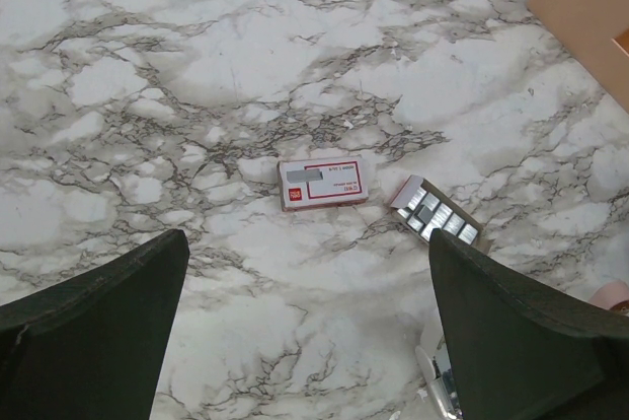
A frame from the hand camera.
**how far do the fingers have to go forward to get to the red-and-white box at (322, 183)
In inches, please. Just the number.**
5.6

